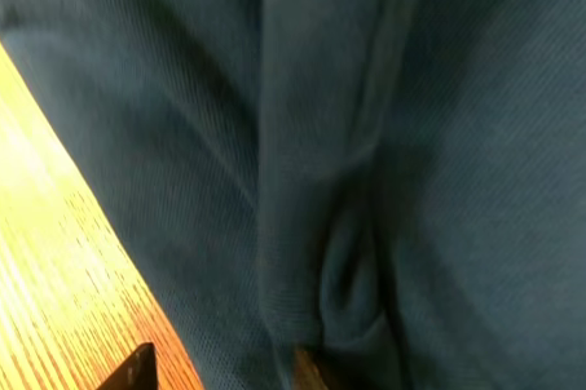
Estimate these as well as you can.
Relative to the claw's center line in the wrist camera, how far up or down is the dark blue garment at (358, 146)? I need it in centimeters. Format: JSON Count down as positive.
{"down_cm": -4.5}
Could you work out how far sideways the hand must move to line up with the dark blue garment at (358, 146)? I need it in centimeters. Format: JSON Positive means right.
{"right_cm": 2.8}
How far should the end effector advance along its axis to be level with the dark blue garment at (358, 146)? I need it in centimeters. Format: JSON
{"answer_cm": 2.0}
